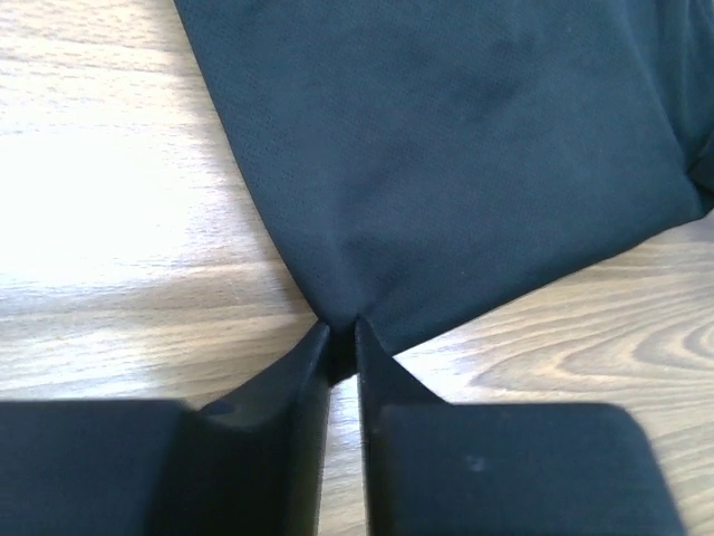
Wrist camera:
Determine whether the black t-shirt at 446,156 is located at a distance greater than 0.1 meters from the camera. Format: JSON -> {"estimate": true}
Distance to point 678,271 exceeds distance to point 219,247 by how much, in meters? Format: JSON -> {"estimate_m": 0.076}
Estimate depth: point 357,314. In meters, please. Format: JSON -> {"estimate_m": 0.151}
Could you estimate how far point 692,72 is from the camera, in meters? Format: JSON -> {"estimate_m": 0.204}
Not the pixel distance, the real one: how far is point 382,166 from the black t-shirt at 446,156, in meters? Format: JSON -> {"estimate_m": 0.027}
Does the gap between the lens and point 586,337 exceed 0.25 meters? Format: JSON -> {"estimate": false}
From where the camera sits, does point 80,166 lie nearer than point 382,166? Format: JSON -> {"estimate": true}
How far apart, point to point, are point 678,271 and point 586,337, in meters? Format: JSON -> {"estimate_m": 0.069}
